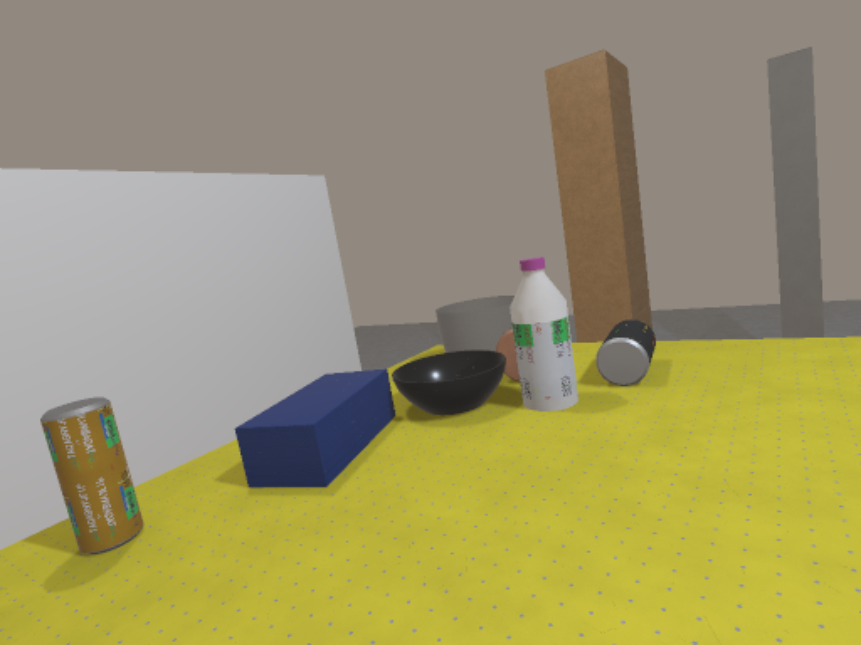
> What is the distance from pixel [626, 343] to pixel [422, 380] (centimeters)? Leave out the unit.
29
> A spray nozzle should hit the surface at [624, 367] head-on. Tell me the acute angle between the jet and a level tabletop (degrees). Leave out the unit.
0
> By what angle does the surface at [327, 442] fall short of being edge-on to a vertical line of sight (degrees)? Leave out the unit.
1
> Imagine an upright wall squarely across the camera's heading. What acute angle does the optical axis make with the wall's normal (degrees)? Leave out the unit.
9
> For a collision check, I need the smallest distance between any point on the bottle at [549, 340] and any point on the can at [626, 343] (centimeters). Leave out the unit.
4
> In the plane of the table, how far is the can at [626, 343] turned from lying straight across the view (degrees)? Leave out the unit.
62
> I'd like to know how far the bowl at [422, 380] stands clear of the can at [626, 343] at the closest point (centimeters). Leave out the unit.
12
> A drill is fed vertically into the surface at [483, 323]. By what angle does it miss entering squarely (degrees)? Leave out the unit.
88
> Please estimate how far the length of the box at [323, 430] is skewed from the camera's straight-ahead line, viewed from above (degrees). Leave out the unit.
19
